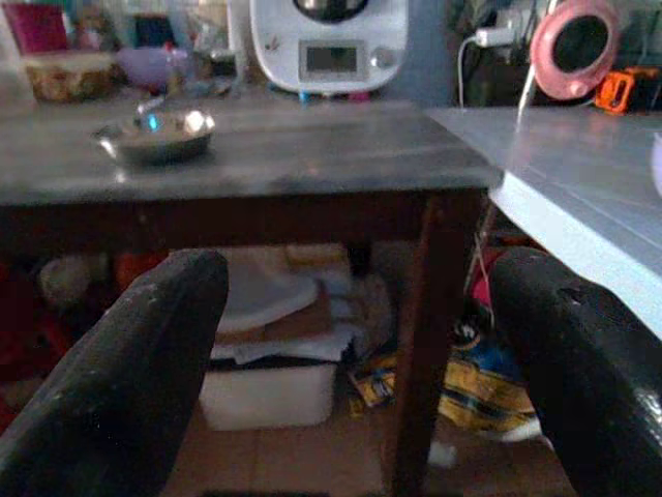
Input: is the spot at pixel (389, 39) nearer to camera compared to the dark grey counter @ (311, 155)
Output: No.
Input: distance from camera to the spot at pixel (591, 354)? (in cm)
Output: That's 6.2 centimetres.
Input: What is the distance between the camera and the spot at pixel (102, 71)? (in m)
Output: Estimated at 0.698 metres.
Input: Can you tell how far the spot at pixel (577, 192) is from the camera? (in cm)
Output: Roughly 36.0 centimetres.
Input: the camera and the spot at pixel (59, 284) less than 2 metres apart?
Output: Yes.
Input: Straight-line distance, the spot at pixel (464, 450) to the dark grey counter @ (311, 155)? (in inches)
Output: It comes to 28.7 inches.
